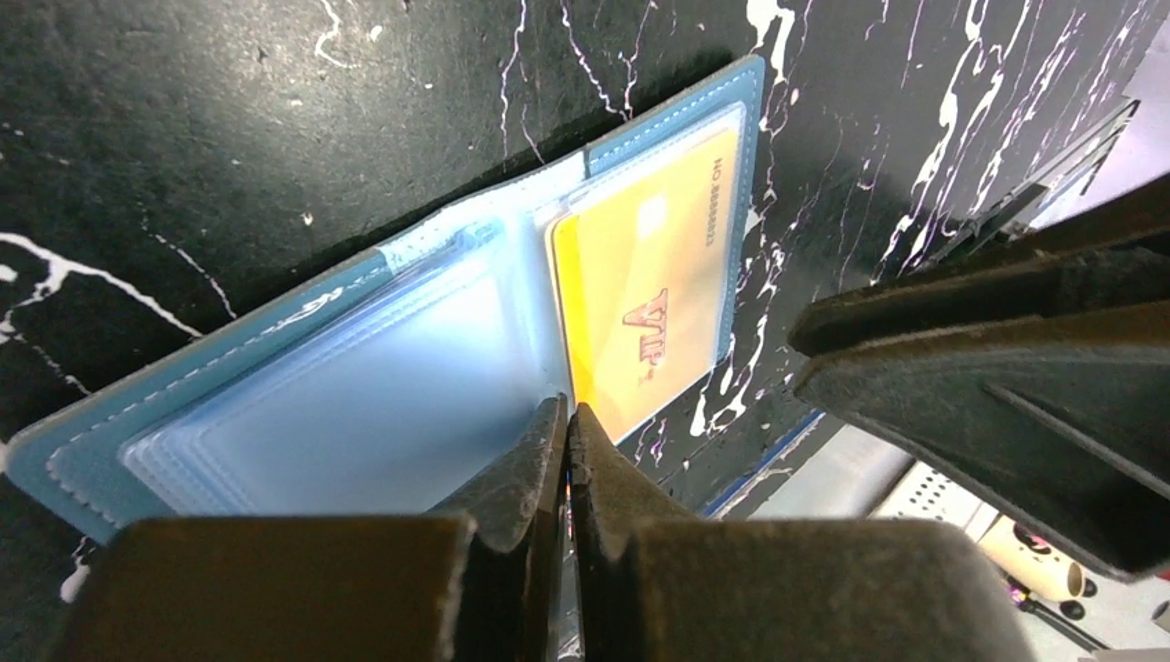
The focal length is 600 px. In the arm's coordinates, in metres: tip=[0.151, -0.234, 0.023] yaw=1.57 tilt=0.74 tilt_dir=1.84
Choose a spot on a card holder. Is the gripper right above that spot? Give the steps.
Card holder: pixel (334, 410)
Where the gripper would land: (547, 393)
Error right in the picture ≈ -0.050 m
Error up in the picture ≈ 0.027 m, after correcting for the viewing angle (in raw pixels, the point is below the landing spot)
Picture right, in the arm's axes = (cos(yaw), sin(yaw)) = (cos(1.57), sin(1.57)) = (0.001, 1.000)
Picture up, in the arm's axes = (-sin(yaw), cos(yaw)) = (-1.000, 0.001)
Move = error right · picture right + error up · picture up = -0.050 · (0.001, 1.000) + 0.027 · (-1.000, 0.001) = (-0.027, -0.050) m
New position = tip + move = (0.151, -0.234) + (-0.027, -0.050) = (0.124, -0.284) m
Length of the move = √((-0.027)² + (-0.050)²) = 0.057 m
Lined up (within 0.02 m)? 0.057 ≥ 0.02, so no
